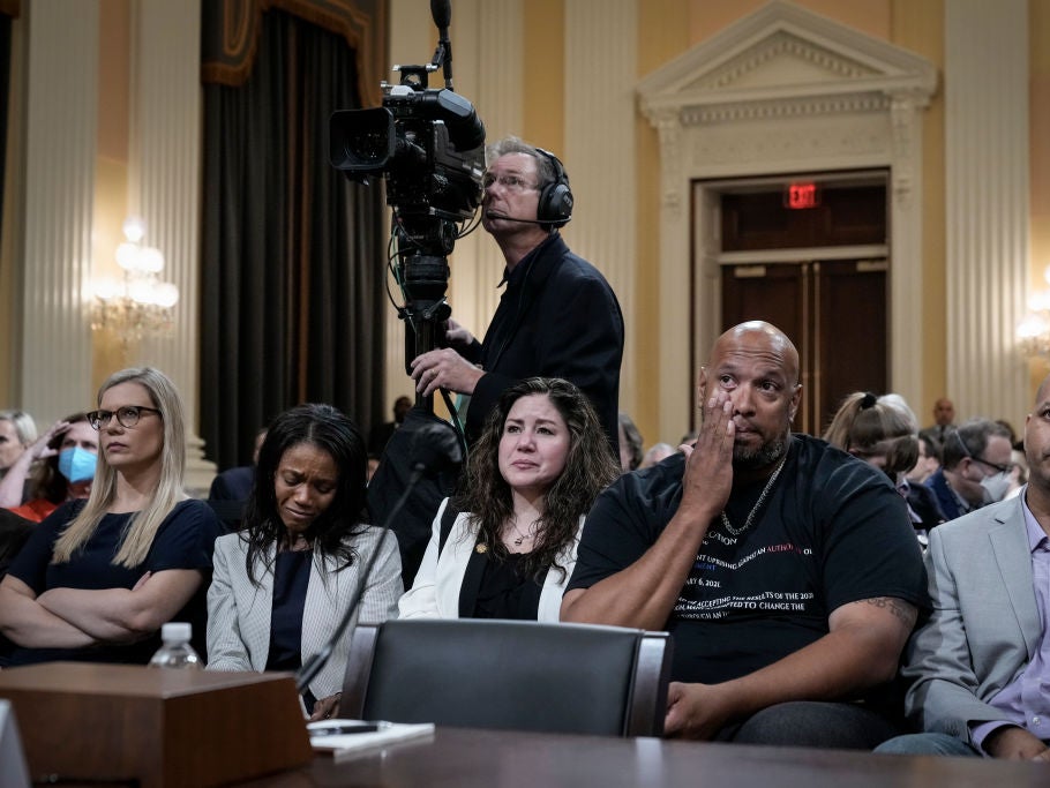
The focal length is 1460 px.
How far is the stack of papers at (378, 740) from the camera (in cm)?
147.3
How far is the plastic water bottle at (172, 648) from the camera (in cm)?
159.2
